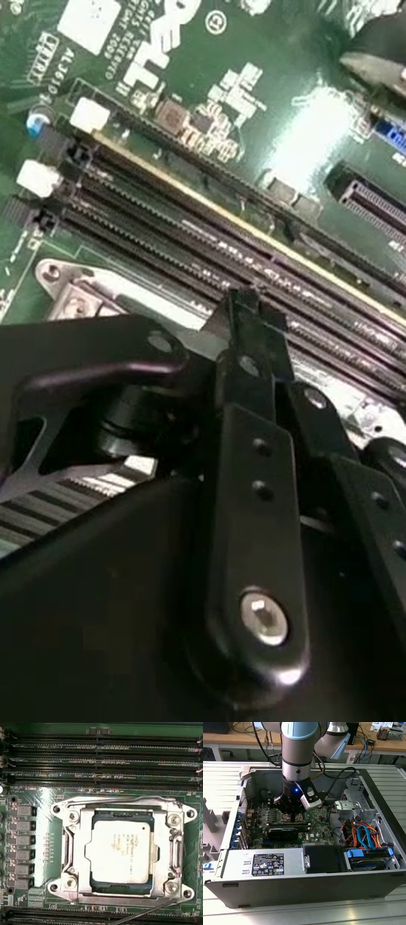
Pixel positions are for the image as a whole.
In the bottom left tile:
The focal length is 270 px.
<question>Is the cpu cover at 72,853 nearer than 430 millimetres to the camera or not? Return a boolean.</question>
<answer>true</answer>
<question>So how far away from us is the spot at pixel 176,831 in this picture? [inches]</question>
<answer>About 7.2 inches.</answer>
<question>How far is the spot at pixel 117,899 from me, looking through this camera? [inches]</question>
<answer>Estimated at 7.4 inches.</answer>
